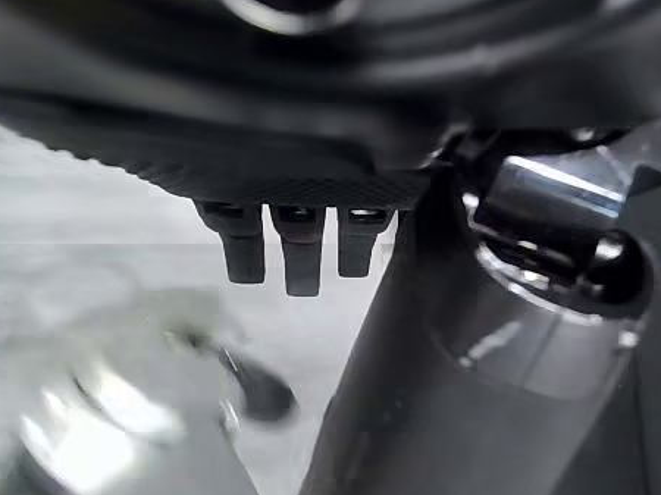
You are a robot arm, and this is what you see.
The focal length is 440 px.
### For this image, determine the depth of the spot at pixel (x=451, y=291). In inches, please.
2.4 inches

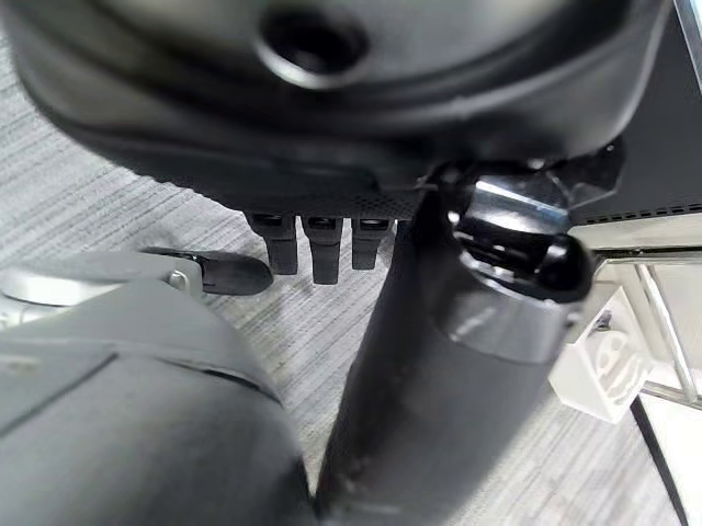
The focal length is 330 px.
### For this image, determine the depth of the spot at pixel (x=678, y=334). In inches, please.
28.9 inches

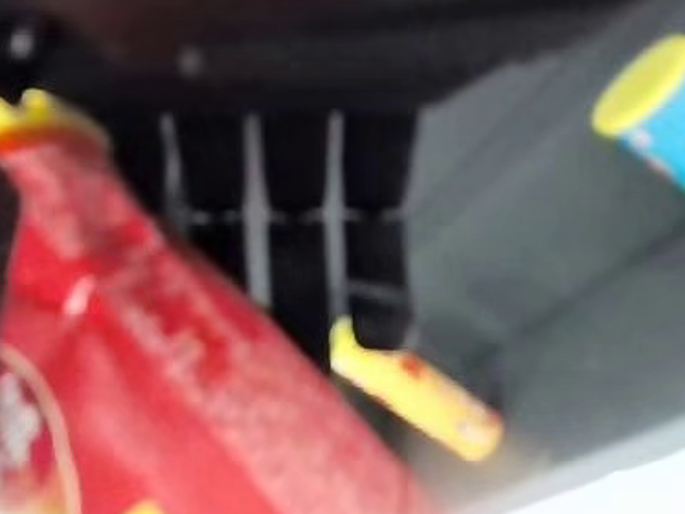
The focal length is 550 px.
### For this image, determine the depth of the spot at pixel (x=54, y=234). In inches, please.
3.0 inches

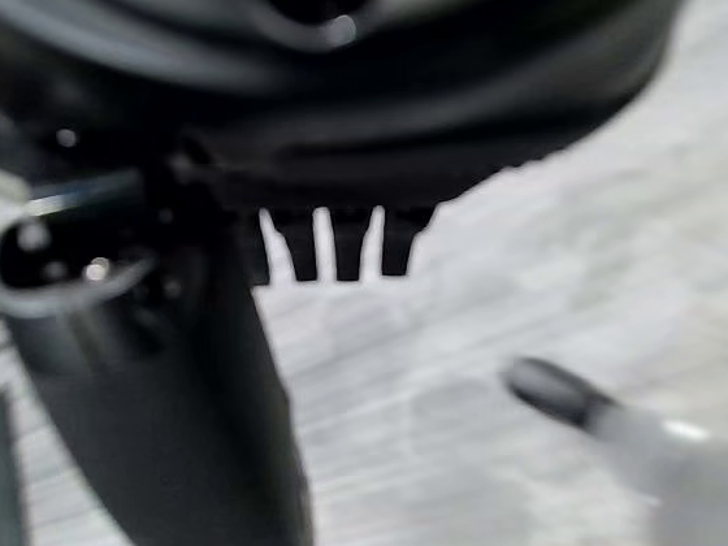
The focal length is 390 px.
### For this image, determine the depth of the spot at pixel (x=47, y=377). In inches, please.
2.4 inches

